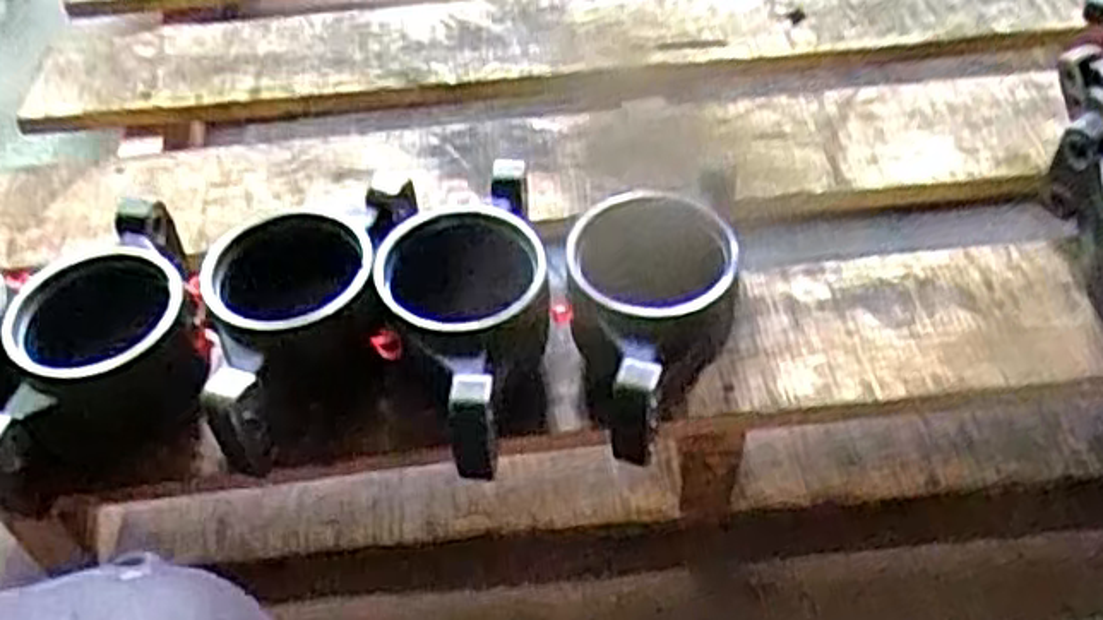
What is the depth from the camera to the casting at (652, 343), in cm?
74.2
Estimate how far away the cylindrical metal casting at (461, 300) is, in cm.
74.9
